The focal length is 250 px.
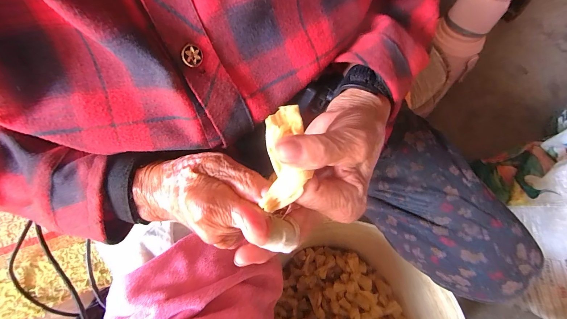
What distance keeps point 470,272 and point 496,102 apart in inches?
33.69

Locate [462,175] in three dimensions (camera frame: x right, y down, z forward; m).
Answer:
(0.210, 0.019, 0.299)

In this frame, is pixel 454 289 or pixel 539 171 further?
pixel 539 171

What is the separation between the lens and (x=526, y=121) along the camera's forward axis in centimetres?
82.7

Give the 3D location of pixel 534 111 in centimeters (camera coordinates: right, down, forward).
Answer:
(83.2, -15.9, 84.4)

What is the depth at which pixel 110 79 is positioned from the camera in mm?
180

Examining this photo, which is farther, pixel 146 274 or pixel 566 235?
pixel 566 235

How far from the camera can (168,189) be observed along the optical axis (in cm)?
18.8

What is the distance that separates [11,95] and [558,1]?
181.0 centimetres

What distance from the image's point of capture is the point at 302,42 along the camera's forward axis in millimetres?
205

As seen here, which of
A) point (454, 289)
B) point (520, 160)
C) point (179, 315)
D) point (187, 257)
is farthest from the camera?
point (520, 160)

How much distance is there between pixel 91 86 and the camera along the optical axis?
17.8 centimetres

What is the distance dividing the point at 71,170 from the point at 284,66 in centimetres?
18.9

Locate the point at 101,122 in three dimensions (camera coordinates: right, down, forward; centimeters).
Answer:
(-13.0, -2.6, 18.2)

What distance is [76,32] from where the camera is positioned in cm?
16.2

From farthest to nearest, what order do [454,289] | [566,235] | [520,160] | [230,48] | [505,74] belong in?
[505,74], [520,160], [566,235], [454,289], [230,48]

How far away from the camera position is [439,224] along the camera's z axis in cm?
29.1

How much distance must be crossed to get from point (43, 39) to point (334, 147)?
7.95 inches

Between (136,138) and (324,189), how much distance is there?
0.471ft

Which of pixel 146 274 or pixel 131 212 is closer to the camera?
pixel 131 212

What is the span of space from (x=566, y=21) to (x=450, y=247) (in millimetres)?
1358

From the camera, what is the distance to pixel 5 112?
167mm

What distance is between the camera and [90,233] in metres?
0.217
